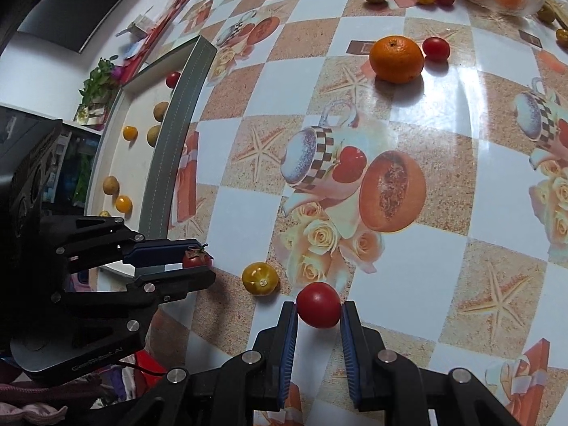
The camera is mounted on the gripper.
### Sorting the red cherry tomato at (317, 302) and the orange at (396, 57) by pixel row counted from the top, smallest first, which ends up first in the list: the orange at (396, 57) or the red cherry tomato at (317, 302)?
the orange

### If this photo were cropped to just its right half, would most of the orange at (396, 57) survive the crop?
yes

